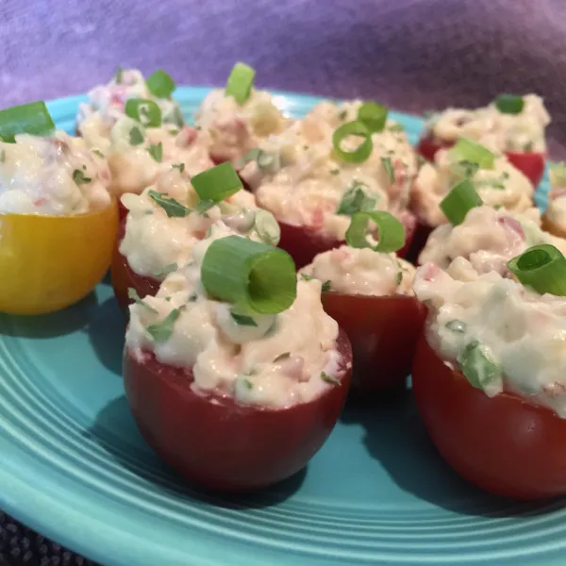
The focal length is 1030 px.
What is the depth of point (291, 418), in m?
0.139
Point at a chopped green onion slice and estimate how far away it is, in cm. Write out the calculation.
Pixel: (249, 274)
Endpoints: (204, 258), (296, 291)
Size in pixels = sqrt((296 - 204)**2 + (291 - 258)**2) = 98 px
Actual size ~ 1.3 cm
Depth = focal length * actual size / size in pixels = 1030 * 1.3 / 98 = 13.7 cm
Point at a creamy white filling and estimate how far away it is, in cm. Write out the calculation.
Pixel: (235, 347)
Endpoints: (131, 307), (337, 370)
Size in pixels = sqrt((337 - 131)**2 + (370 - 307)**2) = 215 px
Actual size ~ 3.0 cm
Depth = focal length * actual size / size in pixels = 1030 * 3.0 / 215 = 14.4 cm
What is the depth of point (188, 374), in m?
0.140
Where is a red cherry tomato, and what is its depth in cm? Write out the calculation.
Pixel: (227, 425)
Endpoints: (133, 414), (325, 439)
Size in pixels = sqrt((325 - 133)**2 + (439 - 414)**2) = 194 px
Actual size ~ 2.7 cm
Depth = focal length * actual size / size in pixels = 1030 * 2.7 / 194 = 14.3 cm
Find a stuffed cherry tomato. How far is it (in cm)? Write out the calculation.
Pixel: (236, 366)
Endpoints: (224, 226), (241, 491)
Size in pixels = sqrt((241 - 224)**2 + (491 - 226)**2) = 266 px
Actual size ~ 3.6 cm
Depth = focal length * actual size / size in pixels = 1030 * 3.6 / 266 = 13.9 cm
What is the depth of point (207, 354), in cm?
13.8
